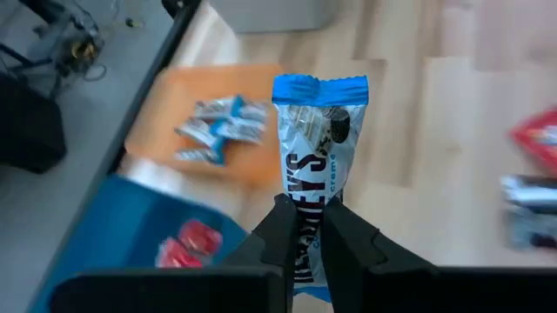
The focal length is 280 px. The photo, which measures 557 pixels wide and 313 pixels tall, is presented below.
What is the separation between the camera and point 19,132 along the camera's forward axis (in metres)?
1.795

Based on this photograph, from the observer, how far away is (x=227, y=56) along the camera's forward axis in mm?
442

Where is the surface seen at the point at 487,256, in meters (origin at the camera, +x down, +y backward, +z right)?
(0.078, -0.223, 0.165)

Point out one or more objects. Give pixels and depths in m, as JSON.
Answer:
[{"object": "blue-and-white candy", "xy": [319, 165], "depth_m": 0.096}]

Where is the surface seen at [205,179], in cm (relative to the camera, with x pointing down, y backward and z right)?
(2.6, -35.9, -9.6)

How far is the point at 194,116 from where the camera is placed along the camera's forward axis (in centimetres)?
39.2

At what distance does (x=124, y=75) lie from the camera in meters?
2.141

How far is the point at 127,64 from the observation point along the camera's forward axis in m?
2.183

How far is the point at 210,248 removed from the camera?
0.301 m

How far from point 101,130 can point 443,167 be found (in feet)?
7.276

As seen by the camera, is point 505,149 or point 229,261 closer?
point 229,261

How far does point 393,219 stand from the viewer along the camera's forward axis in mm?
259

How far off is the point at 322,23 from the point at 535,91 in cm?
24.8

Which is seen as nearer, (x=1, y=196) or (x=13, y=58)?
(x=1, y=196)

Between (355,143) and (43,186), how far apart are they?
251.3 centimetres

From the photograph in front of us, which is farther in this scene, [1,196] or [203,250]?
[1,196]

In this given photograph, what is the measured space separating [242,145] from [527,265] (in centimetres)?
29.3

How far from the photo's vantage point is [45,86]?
2475 mm
